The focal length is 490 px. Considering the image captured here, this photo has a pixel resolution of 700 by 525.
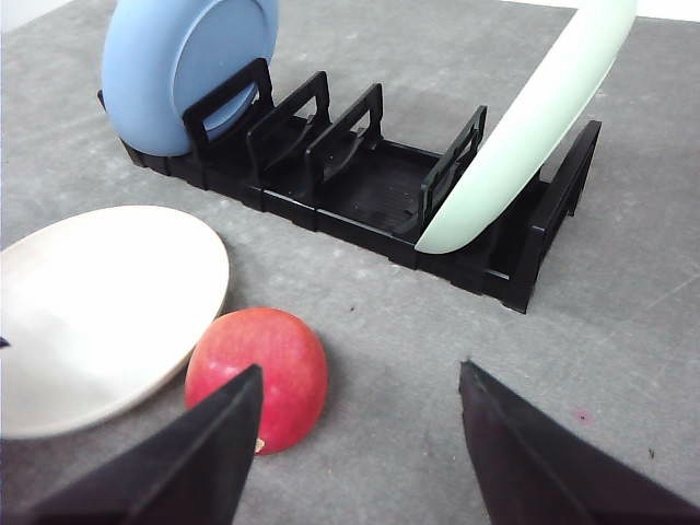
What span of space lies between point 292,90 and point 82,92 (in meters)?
0.27

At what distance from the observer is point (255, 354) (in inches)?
9.86

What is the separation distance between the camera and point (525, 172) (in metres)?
0.24

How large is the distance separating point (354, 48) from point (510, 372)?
0.47 m

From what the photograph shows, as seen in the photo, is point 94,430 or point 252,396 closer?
point 252,396

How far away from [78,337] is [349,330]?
0.20m

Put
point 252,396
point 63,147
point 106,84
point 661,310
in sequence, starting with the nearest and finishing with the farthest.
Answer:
point 252,396 < point 661,310 < point 106,84 < point 63,147

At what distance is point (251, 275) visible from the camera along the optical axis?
1.262 ft

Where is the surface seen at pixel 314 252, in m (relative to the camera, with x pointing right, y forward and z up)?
(-0.036, 0.393, 0.007)

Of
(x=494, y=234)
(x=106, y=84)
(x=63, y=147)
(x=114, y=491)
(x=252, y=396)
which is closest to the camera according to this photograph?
(x=114, y=491)

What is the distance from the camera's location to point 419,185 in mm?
426

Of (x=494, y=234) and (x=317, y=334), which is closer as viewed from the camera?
(x=494, y=234)

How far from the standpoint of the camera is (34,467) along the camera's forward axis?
299mm

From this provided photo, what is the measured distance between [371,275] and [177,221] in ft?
0.54

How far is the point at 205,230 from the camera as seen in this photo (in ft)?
1.26

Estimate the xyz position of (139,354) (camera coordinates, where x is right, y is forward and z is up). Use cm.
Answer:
(-15.2, 34.4, -6.5)

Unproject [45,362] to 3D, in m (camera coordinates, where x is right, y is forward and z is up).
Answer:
(-0.221, 0.349, -0.071)

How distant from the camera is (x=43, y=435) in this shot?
0.971 feet

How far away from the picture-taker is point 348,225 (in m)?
0.39

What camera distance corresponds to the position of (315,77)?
1.395ft

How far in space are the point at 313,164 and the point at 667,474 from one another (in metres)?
0.29

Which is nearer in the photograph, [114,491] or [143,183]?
[114,491]

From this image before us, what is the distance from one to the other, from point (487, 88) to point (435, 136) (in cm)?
10.0
